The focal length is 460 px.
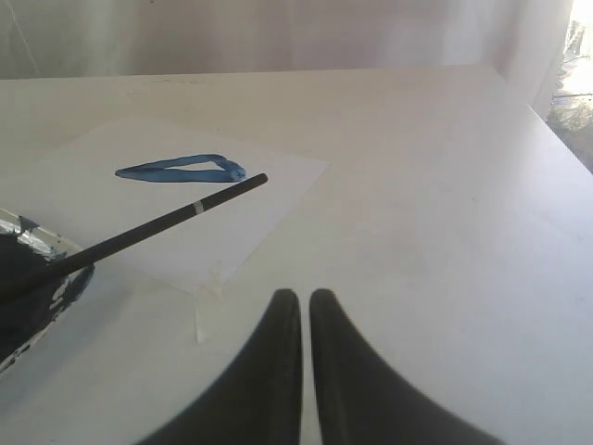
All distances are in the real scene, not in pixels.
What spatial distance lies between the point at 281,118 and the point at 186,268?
277 mm

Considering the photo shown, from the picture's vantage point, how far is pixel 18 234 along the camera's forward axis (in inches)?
15.14

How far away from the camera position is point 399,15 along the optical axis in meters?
0.735

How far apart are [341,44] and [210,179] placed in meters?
0.416

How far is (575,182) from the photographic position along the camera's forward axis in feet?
1.430

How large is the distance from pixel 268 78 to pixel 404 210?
37.1cm

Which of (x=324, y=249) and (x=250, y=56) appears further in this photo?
(x=250, y=56)

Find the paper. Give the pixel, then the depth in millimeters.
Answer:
(259, 203), 430 millimeters

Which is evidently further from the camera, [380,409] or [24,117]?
[24,117]

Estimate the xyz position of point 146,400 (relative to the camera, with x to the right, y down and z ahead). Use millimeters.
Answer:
(-88, 117, 274)

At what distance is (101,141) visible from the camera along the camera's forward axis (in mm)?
547

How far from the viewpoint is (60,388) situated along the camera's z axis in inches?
11.10

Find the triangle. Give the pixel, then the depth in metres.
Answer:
(181, 170), 0.485 metres

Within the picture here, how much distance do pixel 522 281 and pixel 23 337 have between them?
1.135 ft

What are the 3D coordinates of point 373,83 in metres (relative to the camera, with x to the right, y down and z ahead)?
(0.113, -0.171, 0.658)

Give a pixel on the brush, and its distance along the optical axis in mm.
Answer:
(158, 222), 333 mm

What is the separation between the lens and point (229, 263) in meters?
0.365

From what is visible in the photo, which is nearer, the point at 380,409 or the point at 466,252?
the point at 380,409

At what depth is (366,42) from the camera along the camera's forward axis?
76.1 cm

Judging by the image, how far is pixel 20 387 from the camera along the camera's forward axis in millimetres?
284
